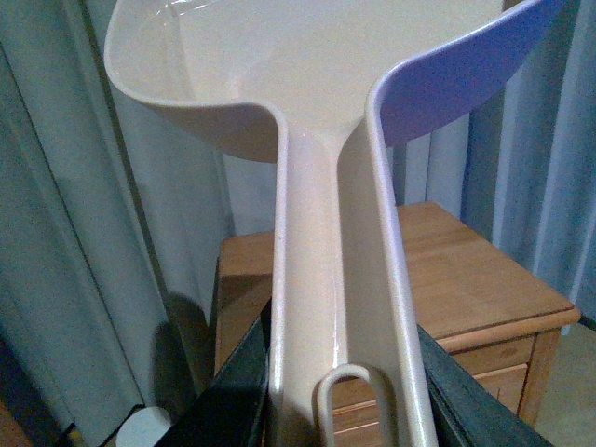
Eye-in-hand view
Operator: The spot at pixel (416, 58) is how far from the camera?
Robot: Depth: 3.7 inches.
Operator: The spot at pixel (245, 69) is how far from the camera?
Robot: Depth: 8.5 inches.
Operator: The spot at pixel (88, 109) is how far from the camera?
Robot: Depth: 25.3 inches.
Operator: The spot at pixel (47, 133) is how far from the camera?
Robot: Depth: 23.8 inches.
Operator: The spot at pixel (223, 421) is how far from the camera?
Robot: Depth: 2.4 inches.
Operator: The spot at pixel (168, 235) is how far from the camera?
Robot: Depth: 27.8 inches.
